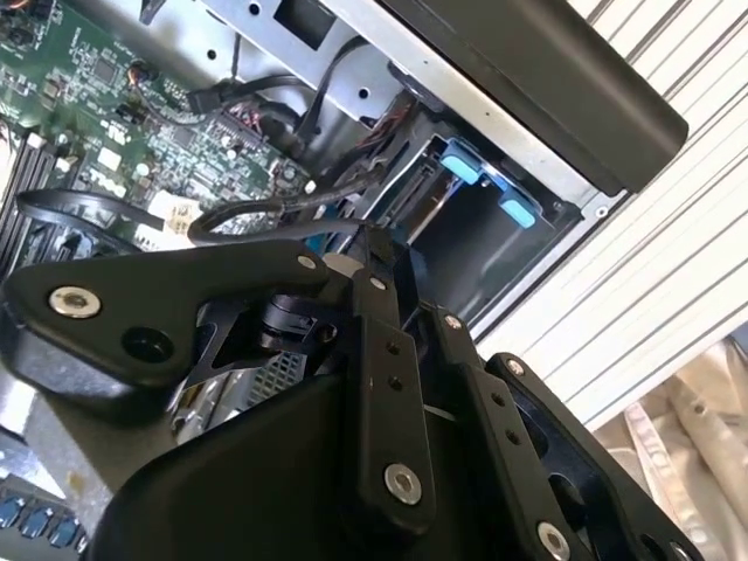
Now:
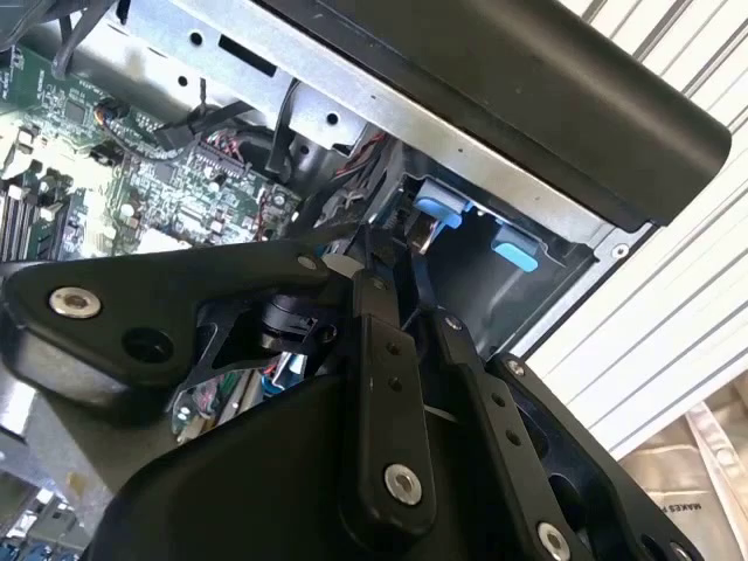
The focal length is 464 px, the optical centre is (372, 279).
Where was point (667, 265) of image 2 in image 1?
[623, 267]
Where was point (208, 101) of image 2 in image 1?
[237, 74]
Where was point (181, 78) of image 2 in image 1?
[211, 52]
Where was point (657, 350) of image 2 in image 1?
[609, 345]
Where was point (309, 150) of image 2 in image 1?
[321, 131]
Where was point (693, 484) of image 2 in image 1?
hidden
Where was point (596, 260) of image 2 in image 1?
[582, 218]
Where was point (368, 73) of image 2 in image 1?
[424, 42]
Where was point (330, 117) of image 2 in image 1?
[361, 92]
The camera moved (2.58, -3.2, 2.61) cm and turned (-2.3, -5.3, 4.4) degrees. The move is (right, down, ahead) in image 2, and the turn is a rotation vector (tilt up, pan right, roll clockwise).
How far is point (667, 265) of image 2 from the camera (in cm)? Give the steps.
Match in image 1: (623, 267)
Lens distortion: small
With the camera's turn undone = (623, 267) rotated by (2.3, 5.3, -4.4) degrees = (680, 225)
Shift in y = 225 - 265 = -40 px
Pixels from centre = 225 - 279 = -54 px
Depth = (focal length × move down - pixels from centre × move ahead) / shift = (464 × (-3.2) - (-54) × 2.61) / (-40) = (-1484.8 - (-140.94)) / (-40) = -1343.86 / (-40) = 33.6 cm
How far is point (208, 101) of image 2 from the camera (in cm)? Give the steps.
Match in image 1: (237, 74)
Lens distortion: small
With the camera's turn undone = (237, 74) rotated by (2.3, 5.3, -4.4) degrees = (265, 66)
Shift in x = 265 - 208 = 57 px
Pixels from centre = 265 - 372 = -107 px
Depth = (focal length × move right - pixels from centre × move ahead) / shift = (464 × 2.58 - (-107) × 2.61) / 57 = (1197.12 - (-279.27)) / 57 = 1476.39 / 57 = 25.9 cm
